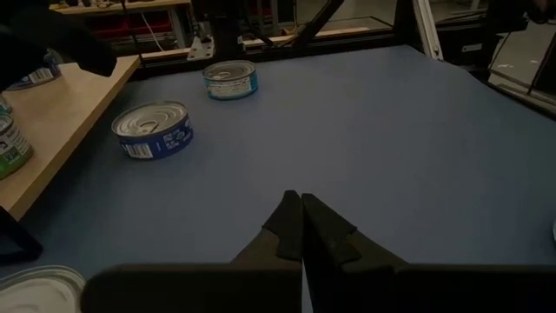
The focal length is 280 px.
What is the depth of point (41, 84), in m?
0.415
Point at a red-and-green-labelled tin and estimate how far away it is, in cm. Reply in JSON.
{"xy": [16, 150], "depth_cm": 23.6}
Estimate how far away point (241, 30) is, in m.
0.536
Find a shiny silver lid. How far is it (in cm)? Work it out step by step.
Position in the image: (149, 118)
Opposite edges: (112, 127), (186, 110)
Span in the image = √((186 − 112)² + (127 − 110)²) = 76 px
Actual span ≈ 8.3 cm
Depth = focal length × actual span ÷ span in the image = 280 × 8.3 ÷ 76 = 30.6 cm
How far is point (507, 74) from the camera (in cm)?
242.3
